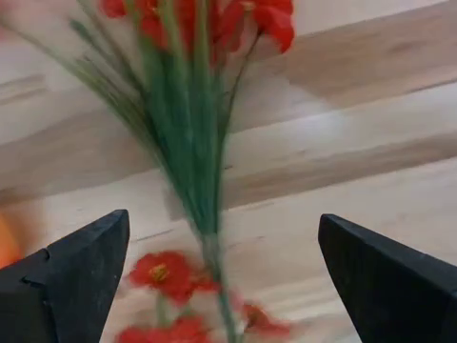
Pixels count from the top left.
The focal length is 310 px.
Distance the end effector must still advance to draw level with the orange-bloomed flower at 161,272? (in cm)
about 5.3cm
The orange-bloomed flower at 161,272 is to the right of the end effector, true?
no
What's the forward offset of the orange-red flower at 262,325 from the fingertips along the tool axis? (in cm)
about 3.2cm
is the gripper right of the orange-red flower at 262,325
no
